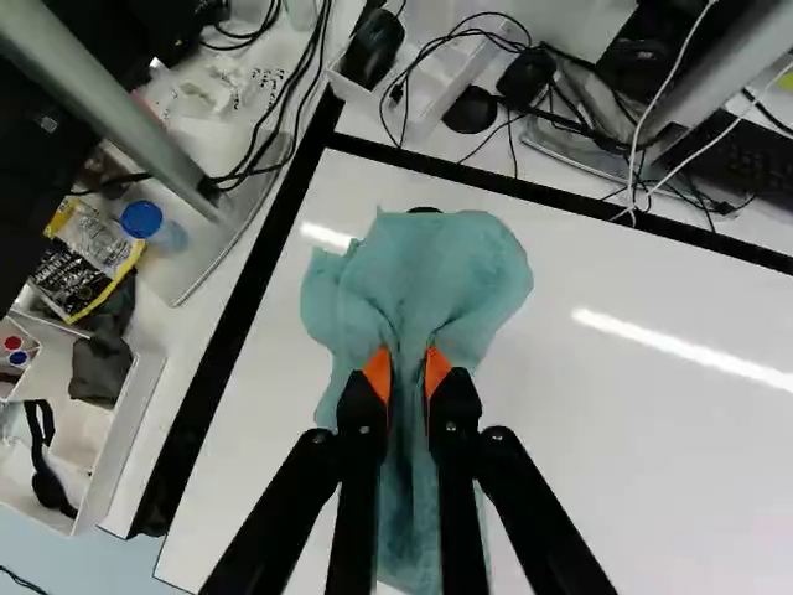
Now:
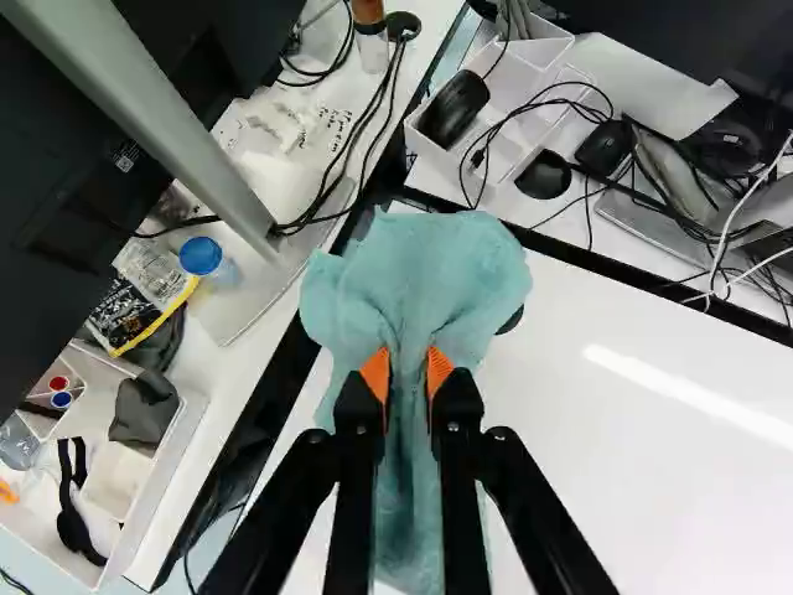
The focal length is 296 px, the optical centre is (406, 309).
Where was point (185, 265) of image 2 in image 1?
[127, 230]
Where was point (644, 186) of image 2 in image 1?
[563, 109]
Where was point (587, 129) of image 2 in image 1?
[507, 60]
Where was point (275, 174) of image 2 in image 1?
[211, 136]
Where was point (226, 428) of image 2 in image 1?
[184, 381]
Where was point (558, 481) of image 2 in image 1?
[494, 391]
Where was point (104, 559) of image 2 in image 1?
[77, 509]
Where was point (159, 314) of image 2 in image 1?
[109, 281]
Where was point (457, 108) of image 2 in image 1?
[376, 48]
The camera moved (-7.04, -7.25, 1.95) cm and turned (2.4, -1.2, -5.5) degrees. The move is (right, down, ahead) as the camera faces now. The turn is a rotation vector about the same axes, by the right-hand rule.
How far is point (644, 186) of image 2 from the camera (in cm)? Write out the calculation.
Match in image 1: (563, 109)
Lens distortion: small
Corrected for the turn = (563, 109) rotated by (-2.4, 1.2, 5.5) degrees = (585, 140)
Disparity in x = 585 - 644 = -59 px
Pixels from centre = 585 - 406 = 179 px
Depth = (focal length * move right - pixels from centre * move ahead) / disparity = (296 * (-7.04) - 179 * 1.95) / (-59) = (-2083.84 - 349.05) / (-59) = -2432.89 / (-59) = 41.2 cm
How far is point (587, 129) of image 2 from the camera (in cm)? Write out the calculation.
Match in image 1: (507, 60)
Lens distortion: small
Corrected for the turn = (507, 60) rotated by (-2.4, 1.2, 5.5) degrees = (533, 89)
Disparity in x = 533 - 587 = -54 px
Pixels from centre = 533 - 406 = 127 px
Depth = (focal length * move right - pixels from centre * move ahead) / disparity = (296 * (-7.04) - 127 * 1.95) / (-54) = (-2083.84 - 247.65) / (-54) = -2331.49 / (-54) = 43.2 cm
